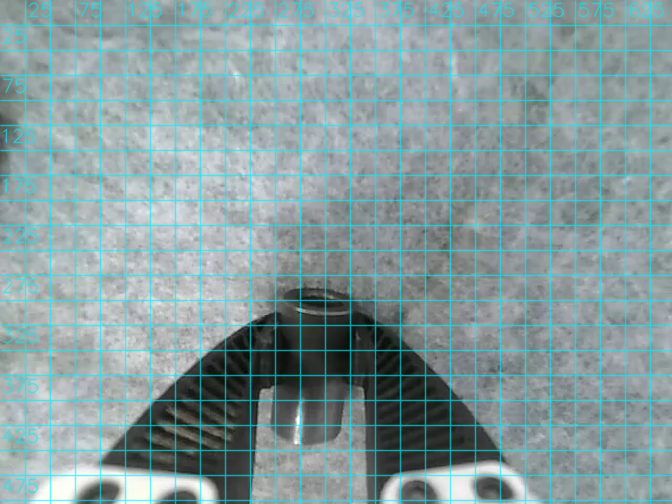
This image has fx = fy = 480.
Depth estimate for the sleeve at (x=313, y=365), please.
Around 11.2 cm
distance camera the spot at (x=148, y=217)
Around 11.7 cm
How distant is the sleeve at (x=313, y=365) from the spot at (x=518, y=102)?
Around 7.7 cm
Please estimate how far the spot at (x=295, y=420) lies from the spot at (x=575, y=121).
Around 9.7 cm
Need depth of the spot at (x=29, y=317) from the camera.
Around 12.3 cm
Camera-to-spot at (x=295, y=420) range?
Around 11.6 cm
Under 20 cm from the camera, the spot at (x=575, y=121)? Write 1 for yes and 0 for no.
1
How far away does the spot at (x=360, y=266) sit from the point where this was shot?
Around 12.0 cm
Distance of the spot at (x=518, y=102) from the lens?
Around 11.0 cm
